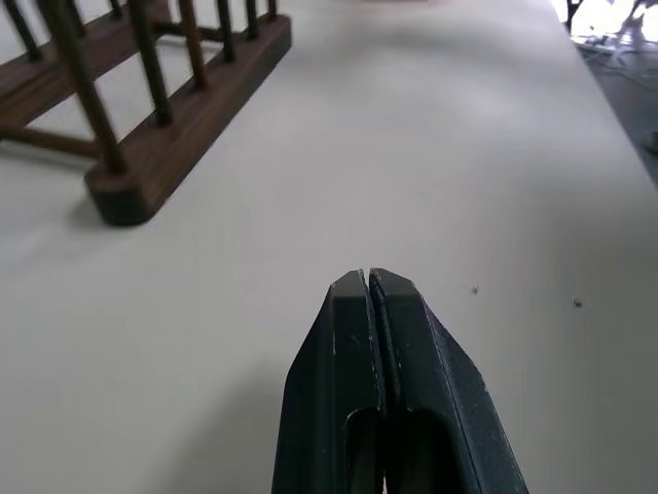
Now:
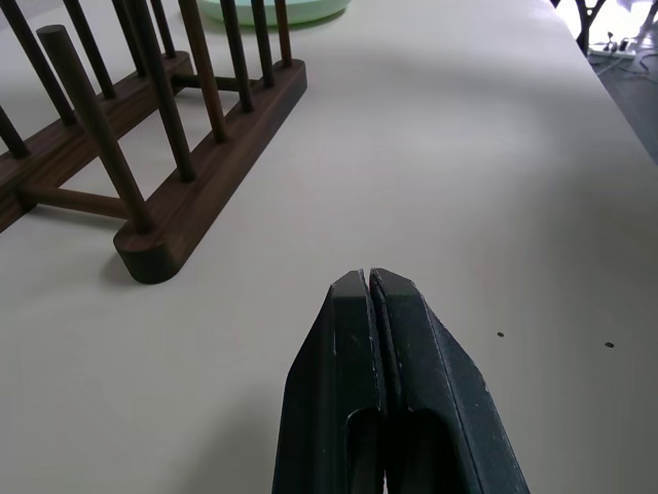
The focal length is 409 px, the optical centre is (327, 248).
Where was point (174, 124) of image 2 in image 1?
[152, 66]
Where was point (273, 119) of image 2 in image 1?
[257, 73]
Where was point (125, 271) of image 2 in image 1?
[96, 213]
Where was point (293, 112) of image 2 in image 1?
[277, 68]
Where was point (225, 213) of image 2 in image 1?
[203, 163]
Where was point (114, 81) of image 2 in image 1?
[87, 20]
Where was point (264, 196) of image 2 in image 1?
[244, 148]
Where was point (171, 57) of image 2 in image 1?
[151, 1]
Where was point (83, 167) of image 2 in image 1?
[51, 107]
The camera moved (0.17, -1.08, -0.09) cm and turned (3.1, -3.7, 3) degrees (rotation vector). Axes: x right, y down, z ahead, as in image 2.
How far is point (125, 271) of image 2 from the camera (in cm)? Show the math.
In image 1: (96, 213)
Lens distortion: small
Without the rotation = (96, 213) rotated by (-3.1, 3.7, -3) degrees = (129, 247)
Shift in y = 247 - 271 = -24 px
Pixels from centre = 247 - 248 = -1 px
Depth = (focal length · move down - pixels from centre · move ahead) / shift = (409 · (-1.08) - (-1) · (-0.09)) / (-24) = (-441.72 - 0.09) / (-24) = -441.81 / (-24) = 18.4 cm
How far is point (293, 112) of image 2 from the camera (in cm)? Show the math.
In image 1: (277, 68)
Lens distortion: small
Without the rotation = (277, 68) rotated by (-3.1, 3.7, -3) degrees = (296, 97)
Shift in y = 97 - 112 = -15 px
Pixels from centre = 97 - 248 = -151 px
Depth = (focal length · move down - pixels from centre · move ahead) / shift = (409 · (-1.08) - (-151) · (-0.09)) / (-15) = (-441.72 - 13.59) / (-15) = -455.31 / (-15) = 30.4 cm
